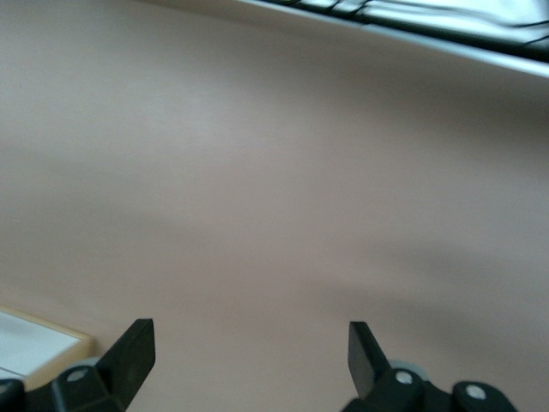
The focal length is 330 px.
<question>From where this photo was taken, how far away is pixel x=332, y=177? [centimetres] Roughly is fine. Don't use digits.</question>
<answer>Forty-six centimetres.</answer>
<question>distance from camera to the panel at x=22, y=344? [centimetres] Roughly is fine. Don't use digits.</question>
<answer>Forty-eight centimetres.</answer>
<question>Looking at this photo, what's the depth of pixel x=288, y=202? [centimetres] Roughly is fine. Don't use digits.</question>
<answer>Forty-seven centimetres.</answer>
